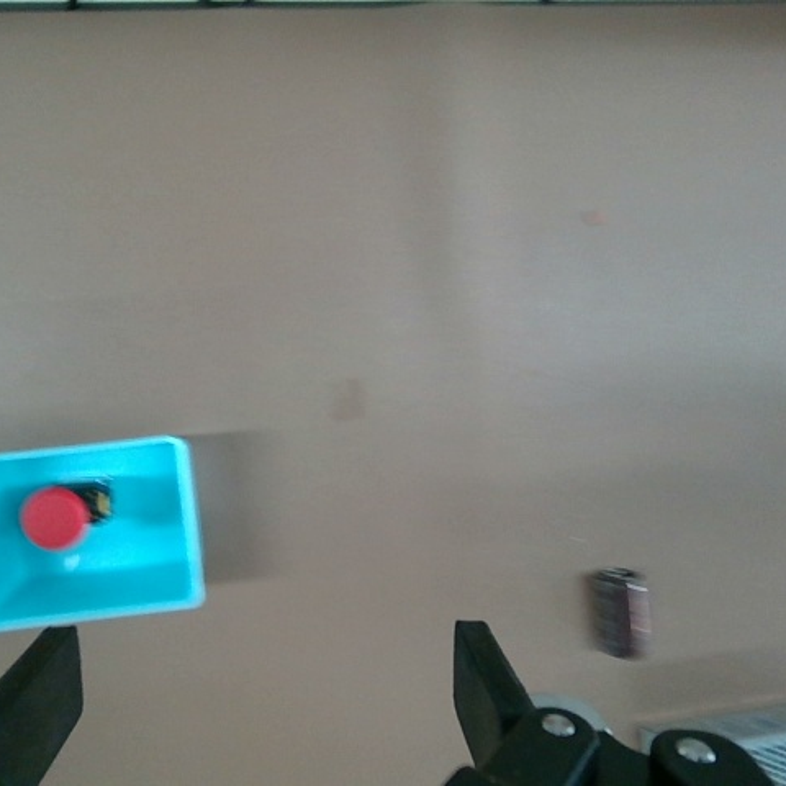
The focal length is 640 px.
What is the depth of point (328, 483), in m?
0.482
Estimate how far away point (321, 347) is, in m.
0.474
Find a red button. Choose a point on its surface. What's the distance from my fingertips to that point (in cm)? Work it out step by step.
Where the fingertips would meet: pixel (271, 640), depth ≈ 16.4 cm
Red button: pixel (56, 516), depth ≈ 40.1 cm
Ahead = object depth − fingertip depth = 40.1 − 16.4 = 23.7 cm
Right of the fingertips ≈ -15.1 cm
Down from the fingertips ≈ 1.2 cm
Straight-line distance = √(ahead² + right² + down²) = √(23.7² + (-15.1)² + 1.2²) = 28.1 cm
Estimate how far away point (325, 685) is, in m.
0.494
